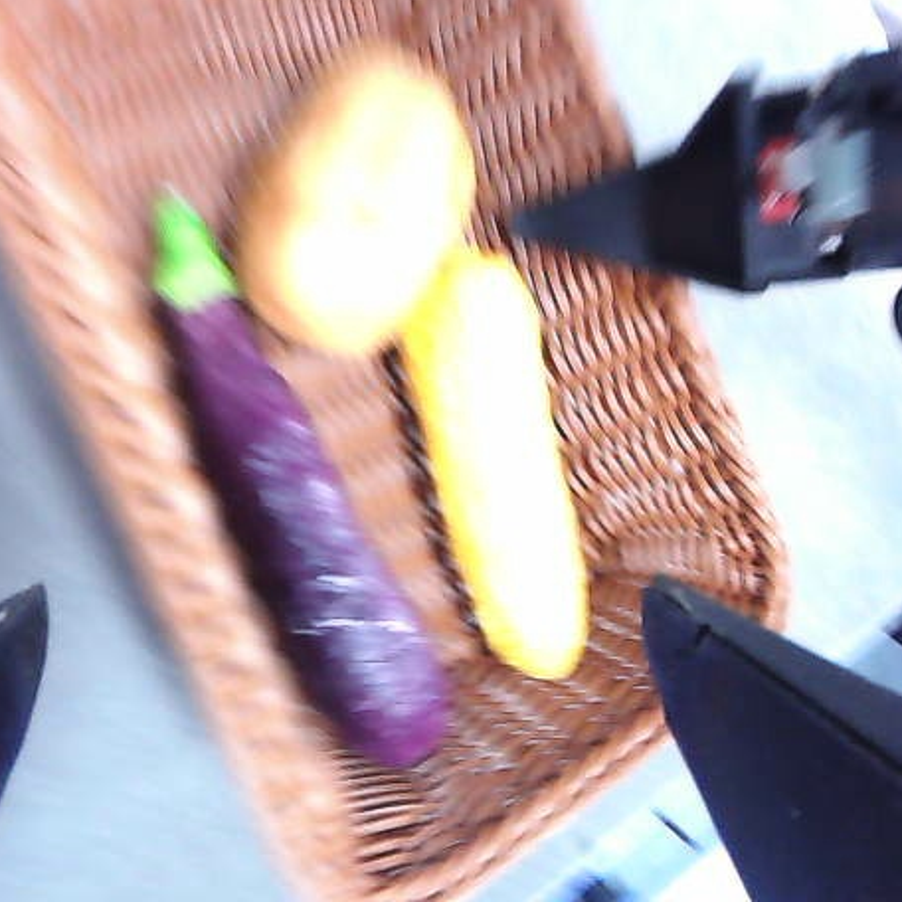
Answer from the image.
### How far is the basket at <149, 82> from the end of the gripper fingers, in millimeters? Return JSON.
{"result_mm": 230}

